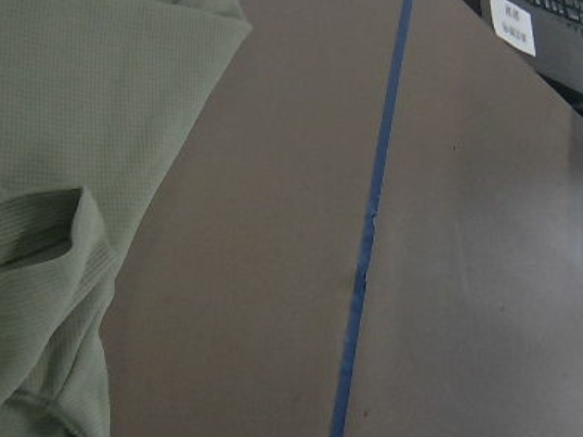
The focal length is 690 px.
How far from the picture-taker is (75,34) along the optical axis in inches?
12.08

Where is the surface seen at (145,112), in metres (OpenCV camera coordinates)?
(-0.069, -0.050, 0.322)

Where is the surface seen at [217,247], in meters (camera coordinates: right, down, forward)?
(-0.037, 0.015, 0.349)

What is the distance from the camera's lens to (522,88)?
61.1 cm

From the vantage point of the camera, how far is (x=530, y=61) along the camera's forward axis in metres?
0.71

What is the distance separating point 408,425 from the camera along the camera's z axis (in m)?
0.43

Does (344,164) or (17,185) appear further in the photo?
(344,164)

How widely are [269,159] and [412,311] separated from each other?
0.14 metres

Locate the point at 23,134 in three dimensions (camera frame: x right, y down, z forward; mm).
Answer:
(-111, -35, 283)

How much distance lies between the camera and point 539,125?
62.2 cm

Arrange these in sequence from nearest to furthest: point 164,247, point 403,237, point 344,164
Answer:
1. point 164,247
2. point 344,164
3. point 403,237

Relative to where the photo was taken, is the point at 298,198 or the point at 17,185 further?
the point at 298,198

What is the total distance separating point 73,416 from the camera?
26.7 cm

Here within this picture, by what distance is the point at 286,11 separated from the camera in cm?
41.2

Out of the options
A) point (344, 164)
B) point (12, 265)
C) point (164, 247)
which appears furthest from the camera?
point (344, 164)

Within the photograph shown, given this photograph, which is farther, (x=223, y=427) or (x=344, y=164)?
(x=344, y=164)

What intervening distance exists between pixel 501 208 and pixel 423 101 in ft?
0.38

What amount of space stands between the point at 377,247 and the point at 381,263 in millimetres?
11

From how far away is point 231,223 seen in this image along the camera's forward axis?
358mm

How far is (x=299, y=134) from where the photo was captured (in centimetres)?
40.4

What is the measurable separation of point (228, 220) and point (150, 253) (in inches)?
1.97

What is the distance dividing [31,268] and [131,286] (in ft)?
0.22

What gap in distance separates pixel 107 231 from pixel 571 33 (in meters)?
0.69
